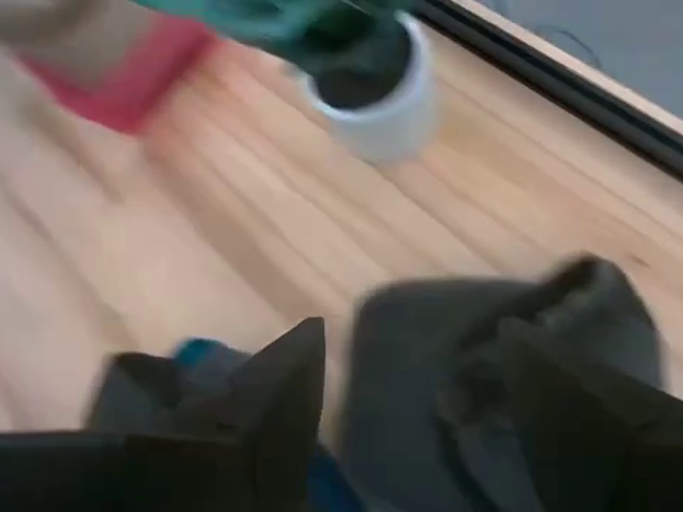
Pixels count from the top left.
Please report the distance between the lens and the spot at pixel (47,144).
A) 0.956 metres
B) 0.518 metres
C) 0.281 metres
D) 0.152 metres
B
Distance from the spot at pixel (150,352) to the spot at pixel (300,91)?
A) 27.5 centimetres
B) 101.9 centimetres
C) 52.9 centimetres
A
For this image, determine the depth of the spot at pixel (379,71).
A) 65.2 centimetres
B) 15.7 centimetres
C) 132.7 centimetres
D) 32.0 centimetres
D
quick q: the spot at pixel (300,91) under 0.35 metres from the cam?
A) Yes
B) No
B
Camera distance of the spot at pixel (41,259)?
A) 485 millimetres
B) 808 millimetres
A
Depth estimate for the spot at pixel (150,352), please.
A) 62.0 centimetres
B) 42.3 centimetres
B
